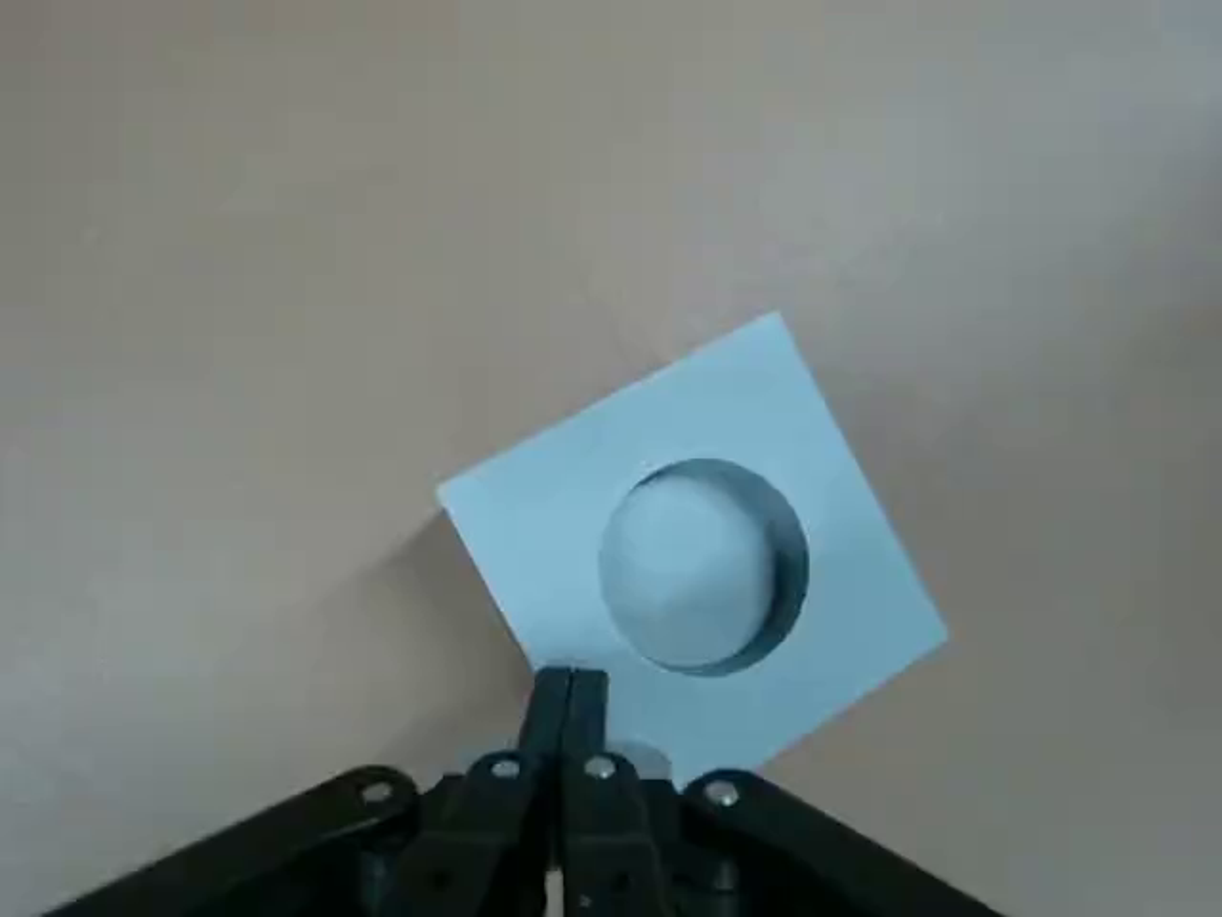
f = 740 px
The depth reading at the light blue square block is 163 millimeters.
